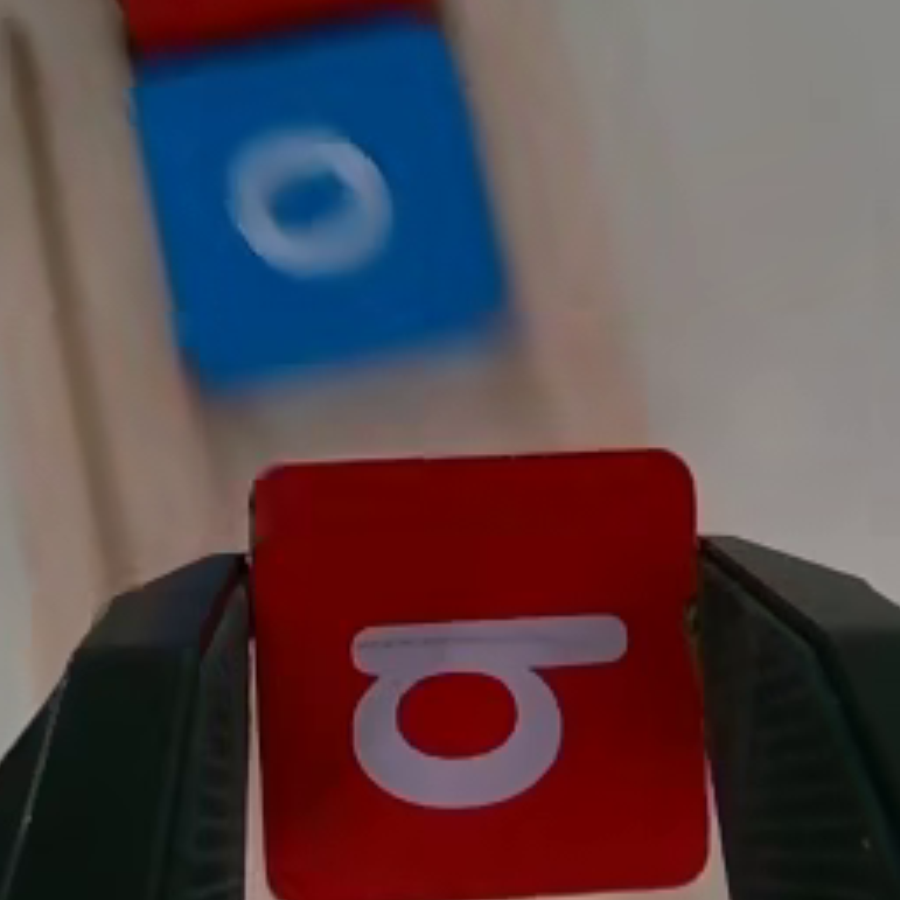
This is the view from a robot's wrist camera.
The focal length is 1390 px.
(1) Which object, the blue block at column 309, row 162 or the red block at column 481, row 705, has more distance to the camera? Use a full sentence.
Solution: Of the blue block at column 309, row 162 and the red block at column 481, row 705, the more distant from the viewpoint is the blue block.
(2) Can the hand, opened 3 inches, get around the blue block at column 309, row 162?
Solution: yes
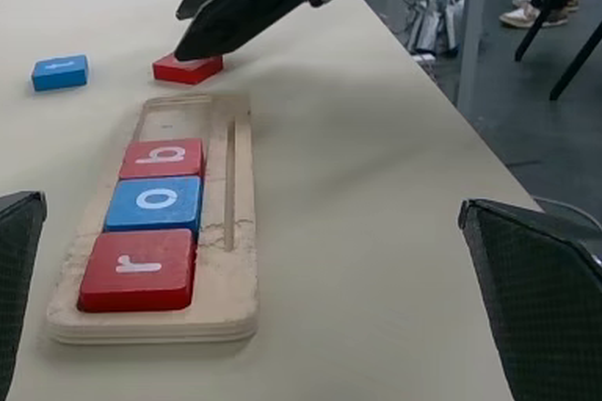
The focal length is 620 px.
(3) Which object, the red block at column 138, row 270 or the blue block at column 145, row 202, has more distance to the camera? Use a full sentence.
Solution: Of the red block at column 138, row 270 and the blue block at column 145, row 202, the more distant from the viewpoint is the blue block.
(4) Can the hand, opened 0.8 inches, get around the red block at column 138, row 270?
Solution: no
